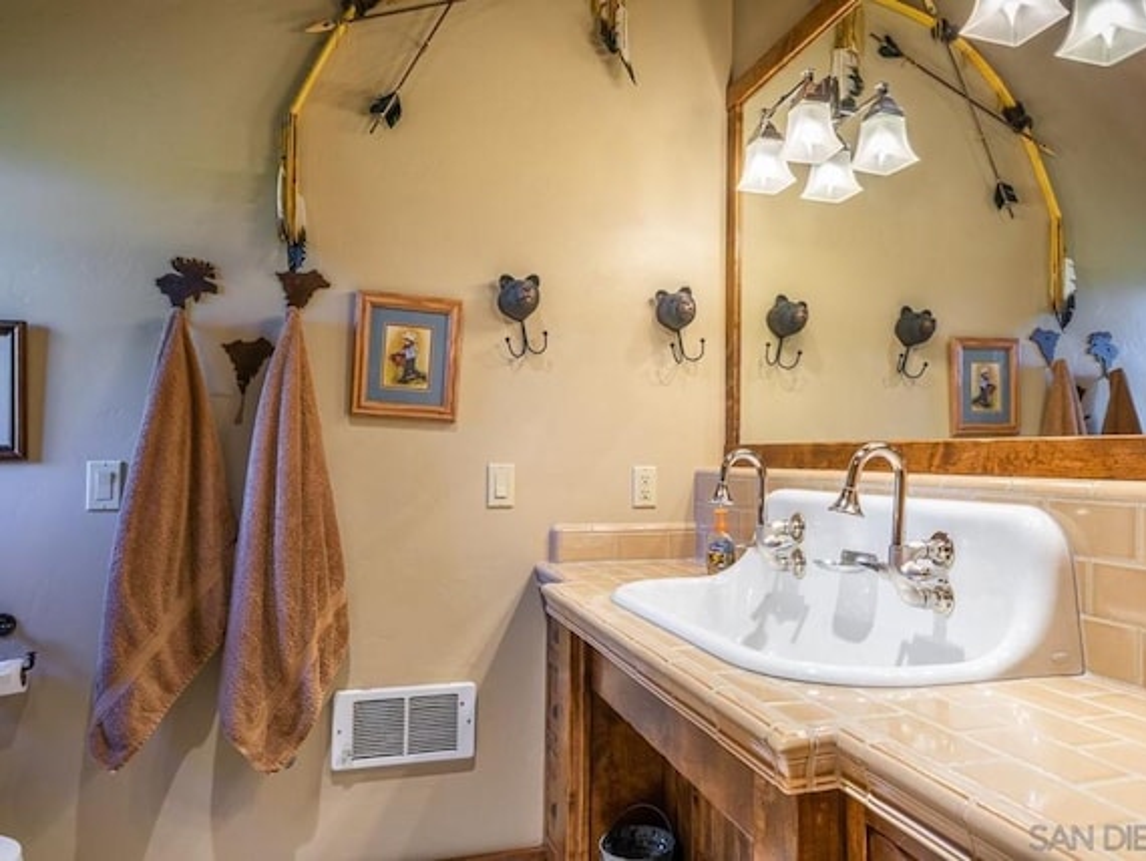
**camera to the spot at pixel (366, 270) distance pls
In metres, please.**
approximately 1.61 m

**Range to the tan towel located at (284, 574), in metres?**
approximately 1.43 m

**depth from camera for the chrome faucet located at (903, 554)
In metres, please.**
approximately 1.09 m

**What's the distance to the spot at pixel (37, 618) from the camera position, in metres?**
approximately 1.43 m

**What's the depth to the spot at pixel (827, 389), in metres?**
approximately 1.62 m

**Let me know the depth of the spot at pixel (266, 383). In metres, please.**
approximately 1.49 m

